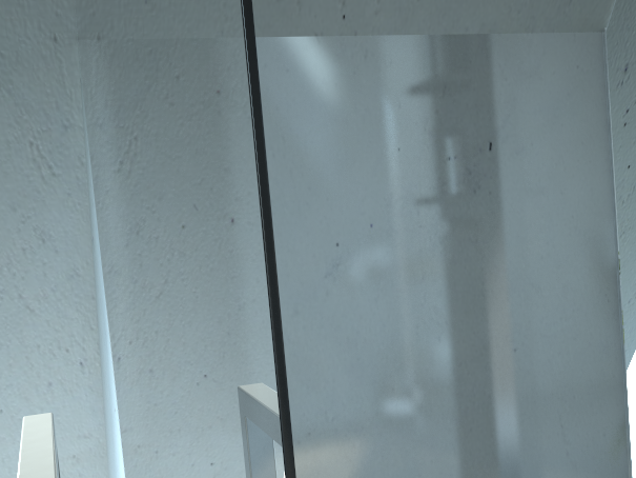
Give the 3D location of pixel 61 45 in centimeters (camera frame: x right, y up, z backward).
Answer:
(-42, 31, -158)

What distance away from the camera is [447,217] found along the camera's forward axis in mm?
1760

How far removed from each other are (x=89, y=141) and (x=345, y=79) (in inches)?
18.3

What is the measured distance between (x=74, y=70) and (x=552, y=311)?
992 millimetres

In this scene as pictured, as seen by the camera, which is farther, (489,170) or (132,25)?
(489,170)

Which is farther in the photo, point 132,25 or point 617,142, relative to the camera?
point 617,142

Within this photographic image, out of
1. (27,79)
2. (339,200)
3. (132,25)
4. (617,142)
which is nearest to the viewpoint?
(132,25)

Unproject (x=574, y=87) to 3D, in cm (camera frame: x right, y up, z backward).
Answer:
(51, 30, -184)

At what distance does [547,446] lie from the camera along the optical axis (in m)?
1.82

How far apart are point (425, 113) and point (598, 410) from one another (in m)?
0.70

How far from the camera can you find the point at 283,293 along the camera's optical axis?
167cm

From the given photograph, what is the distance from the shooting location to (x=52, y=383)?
6.58 feet

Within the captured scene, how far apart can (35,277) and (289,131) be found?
582 millimetres

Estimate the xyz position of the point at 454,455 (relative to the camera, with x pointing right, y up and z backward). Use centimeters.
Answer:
(26, -42, -176)

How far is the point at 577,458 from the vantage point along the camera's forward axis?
1838 millimetres

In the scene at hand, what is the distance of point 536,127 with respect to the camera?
5.95 feet

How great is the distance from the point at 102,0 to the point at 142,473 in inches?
23.0

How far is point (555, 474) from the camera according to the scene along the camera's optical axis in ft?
5.98

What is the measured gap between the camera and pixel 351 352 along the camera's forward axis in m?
1.71

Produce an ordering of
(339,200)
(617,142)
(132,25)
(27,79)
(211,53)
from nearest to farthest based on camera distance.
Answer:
(211,53) < (132,25) < (27,79) < (339,200) < (617,142)

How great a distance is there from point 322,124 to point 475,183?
321 millimetres

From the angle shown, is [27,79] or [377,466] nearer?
[27,79]

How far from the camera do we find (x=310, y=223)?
1.69 meters
